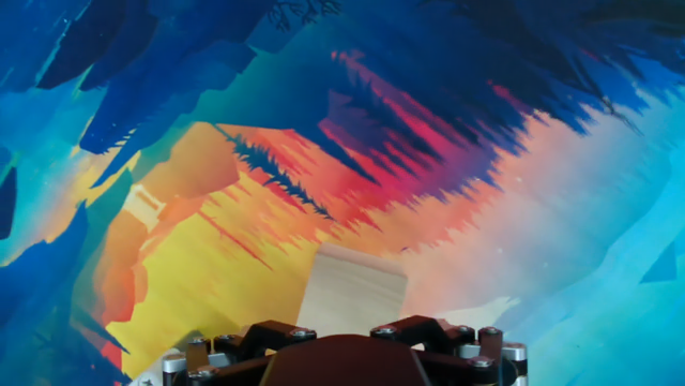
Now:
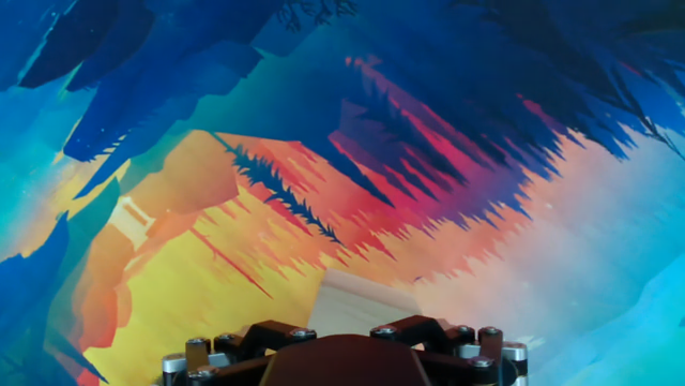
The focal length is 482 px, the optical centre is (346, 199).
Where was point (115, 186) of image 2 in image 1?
[127, 175]
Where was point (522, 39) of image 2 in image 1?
[491, 29]
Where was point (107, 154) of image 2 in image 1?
[119, 147]
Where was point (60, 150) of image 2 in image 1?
[76, 144]
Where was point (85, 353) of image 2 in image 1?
[107, 327]
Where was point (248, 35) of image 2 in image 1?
[243, 35]
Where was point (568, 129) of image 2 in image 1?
[535, 110]
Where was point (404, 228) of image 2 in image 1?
[390, 204]
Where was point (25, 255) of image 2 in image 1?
[48, 241]
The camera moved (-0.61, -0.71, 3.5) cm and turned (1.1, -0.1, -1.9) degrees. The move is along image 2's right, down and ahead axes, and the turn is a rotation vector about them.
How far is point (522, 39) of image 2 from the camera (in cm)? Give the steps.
Match in image 1: (491, 29)
Lens distortion: small
Without the rotation = (491, 29) rotated by (-1.1, 0.1, 1.9) degrees = (496, 44)
Shift in x = 496 - 522 = -26 px
Pixels from centre = 496 - 346 = 150 px
Depth = (focal length * move right - pixels from centre * move ahead) / shift = (482 * (-0.61) - 150 * 3.5) / (-26) = (-294.02 - 525) / (-26) = -819.02 / (-26) = 31.5 cm
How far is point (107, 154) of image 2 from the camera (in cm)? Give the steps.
Match in image 1: (119, 147)
Lens distortion: small
Without the rotation = (119, 147) rotated by (-1.1, 0.1, 1.9) degrees = (122, 149)
Shift in x = 122 - 107 = 15 px
Pixels from centre = 122 - 346 = -224 px
Depth = (focal length * move right - pixels from centre * move ahead) / shift = (482 * (-0.61) - (-224) * 3.5) / 15 = (-294.02 - (-784)) / 15 = 489.98 / 15 = 32.7 cm
